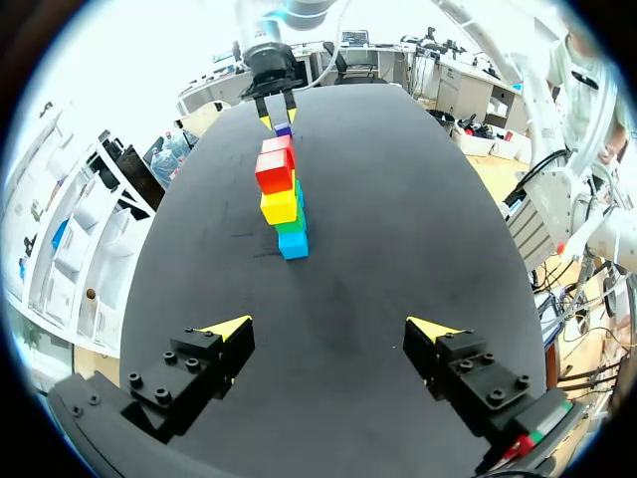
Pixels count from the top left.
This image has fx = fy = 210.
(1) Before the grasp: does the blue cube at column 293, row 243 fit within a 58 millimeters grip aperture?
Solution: Yes.
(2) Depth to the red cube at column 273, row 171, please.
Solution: Approximately 182 millimeters.
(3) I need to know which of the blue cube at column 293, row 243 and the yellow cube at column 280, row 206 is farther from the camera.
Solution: The blue cube.
